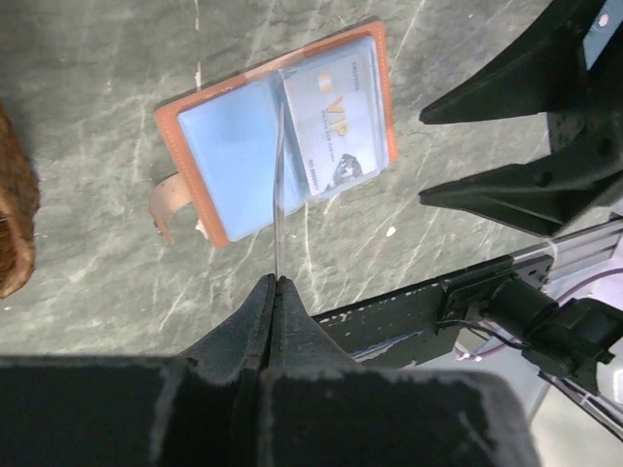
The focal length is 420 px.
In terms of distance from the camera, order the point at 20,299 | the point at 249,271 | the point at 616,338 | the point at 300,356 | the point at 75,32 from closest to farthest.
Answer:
1. the point at 300,356
2. the point at 75,32
3. the point at 20,299
4. the point at 249,271
5. the point at 616,338

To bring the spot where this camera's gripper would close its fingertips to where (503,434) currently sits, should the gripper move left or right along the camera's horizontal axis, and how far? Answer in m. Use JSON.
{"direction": "right", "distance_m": 0.026}

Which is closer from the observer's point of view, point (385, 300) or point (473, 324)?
point (385, 300)

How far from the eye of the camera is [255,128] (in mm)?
262

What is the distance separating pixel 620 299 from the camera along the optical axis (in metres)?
0.696

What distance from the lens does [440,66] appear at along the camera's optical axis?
1.075 feet

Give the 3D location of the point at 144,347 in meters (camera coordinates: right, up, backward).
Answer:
(-0.125, -0.085, -0.307)

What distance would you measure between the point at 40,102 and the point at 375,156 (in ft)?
0.690

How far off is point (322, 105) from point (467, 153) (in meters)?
0.182

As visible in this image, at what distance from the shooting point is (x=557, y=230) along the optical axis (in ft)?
0.794

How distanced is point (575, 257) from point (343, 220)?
45.8 cm

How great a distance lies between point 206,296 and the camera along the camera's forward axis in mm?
314

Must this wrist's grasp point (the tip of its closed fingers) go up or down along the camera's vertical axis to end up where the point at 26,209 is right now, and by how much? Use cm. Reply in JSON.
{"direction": "up", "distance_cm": 2.8}

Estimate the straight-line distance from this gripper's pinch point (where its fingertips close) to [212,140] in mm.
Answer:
135

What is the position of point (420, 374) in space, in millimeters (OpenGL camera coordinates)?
(9, -11, -34)

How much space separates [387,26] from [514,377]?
0.639 metres

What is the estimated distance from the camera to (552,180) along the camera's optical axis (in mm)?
201

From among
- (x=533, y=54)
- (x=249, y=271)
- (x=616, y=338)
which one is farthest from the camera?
(x=616, y=338)

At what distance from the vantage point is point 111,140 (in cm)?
23.0

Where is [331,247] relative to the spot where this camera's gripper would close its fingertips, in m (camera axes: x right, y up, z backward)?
(0.028, 0.006, -0.208)

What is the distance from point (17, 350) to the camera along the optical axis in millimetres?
257

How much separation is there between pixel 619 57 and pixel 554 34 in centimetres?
3.4

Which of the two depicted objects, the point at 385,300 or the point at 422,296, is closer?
the point at 385,300

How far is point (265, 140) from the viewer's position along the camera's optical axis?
0.881 ft

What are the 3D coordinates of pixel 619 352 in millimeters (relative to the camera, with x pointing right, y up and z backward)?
(288, -112, -399)

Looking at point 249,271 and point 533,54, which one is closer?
point 533,54

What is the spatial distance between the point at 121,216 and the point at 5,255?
77mm
